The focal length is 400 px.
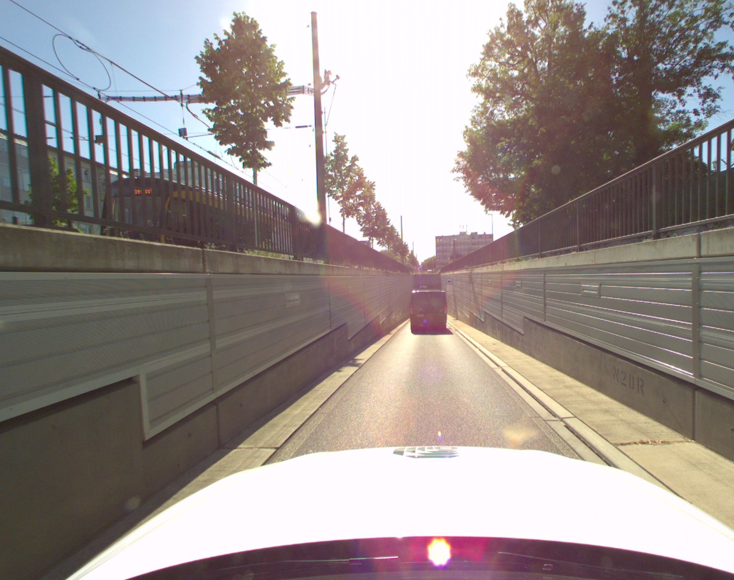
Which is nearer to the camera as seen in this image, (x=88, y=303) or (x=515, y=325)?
(x=88, y=303)

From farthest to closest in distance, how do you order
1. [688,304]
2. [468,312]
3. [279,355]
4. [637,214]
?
1. [468,312]
2. [279,355]
3. [637,214]
4. [688,304]

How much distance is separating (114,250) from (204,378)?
152 centimetres

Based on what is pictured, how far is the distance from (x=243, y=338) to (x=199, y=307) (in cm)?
101

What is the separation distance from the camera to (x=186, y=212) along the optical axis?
4.38 metres

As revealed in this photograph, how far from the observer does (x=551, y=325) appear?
7962 mm

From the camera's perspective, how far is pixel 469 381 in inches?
284

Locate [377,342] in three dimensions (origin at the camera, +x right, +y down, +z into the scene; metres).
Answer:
(0.51, 2.00, 15.41)

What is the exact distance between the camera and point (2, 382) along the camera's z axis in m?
2.29

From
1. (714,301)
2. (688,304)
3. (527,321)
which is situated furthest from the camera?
(527,321)

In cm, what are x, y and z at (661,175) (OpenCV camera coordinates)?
(360, -138, 440)

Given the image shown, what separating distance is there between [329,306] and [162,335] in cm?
572

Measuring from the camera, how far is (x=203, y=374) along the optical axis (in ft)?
13.4

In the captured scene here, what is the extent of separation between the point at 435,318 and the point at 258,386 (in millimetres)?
16154

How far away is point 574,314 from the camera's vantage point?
675cm

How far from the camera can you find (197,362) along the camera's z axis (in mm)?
3982

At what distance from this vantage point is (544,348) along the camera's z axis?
8569mm

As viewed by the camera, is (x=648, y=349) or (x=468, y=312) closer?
(x=648, y=349)

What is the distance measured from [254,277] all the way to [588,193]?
5.53 m

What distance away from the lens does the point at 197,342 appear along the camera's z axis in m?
4.02

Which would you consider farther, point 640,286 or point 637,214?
point 637,214

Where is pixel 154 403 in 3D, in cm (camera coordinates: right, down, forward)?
(-164, 89, 338)

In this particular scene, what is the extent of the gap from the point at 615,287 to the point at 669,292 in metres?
1.21
